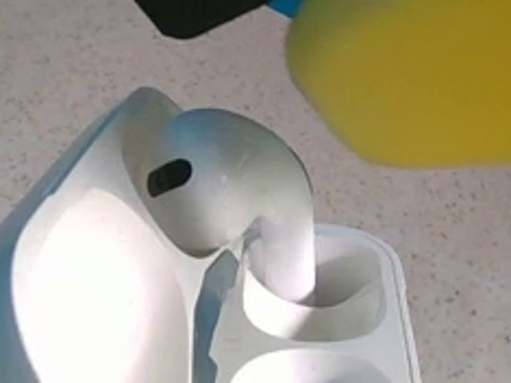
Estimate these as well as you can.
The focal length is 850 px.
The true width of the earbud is 1.4 cm.
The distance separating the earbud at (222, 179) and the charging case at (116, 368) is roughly 2.7 cm.
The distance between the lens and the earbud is 8.7 cm.
